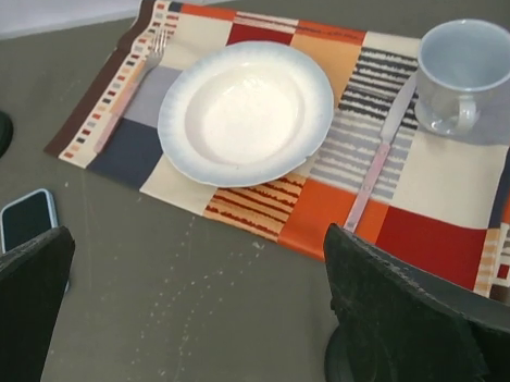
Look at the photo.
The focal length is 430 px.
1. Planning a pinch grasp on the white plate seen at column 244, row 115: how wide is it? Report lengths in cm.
Maybe 20.9 cm.
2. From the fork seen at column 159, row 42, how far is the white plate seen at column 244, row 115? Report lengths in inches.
My estimate is 8.3 in.
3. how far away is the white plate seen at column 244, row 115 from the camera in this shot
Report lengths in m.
Close to 0.524 m.
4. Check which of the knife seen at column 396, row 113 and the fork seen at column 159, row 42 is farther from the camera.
The fork, it's more distant.
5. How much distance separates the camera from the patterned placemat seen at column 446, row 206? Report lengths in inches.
It's 16.8 in away.
